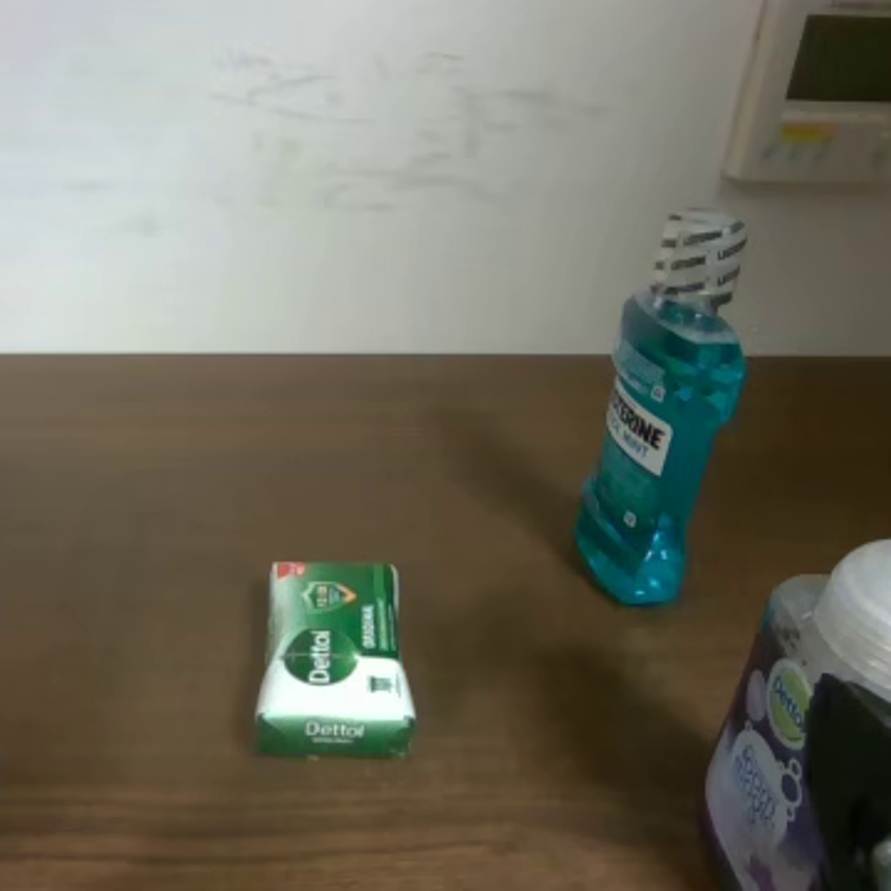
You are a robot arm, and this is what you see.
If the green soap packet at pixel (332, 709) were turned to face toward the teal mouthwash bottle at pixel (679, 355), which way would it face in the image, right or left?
Right
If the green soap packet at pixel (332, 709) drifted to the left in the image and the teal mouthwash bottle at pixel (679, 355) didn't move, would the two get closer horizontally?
No
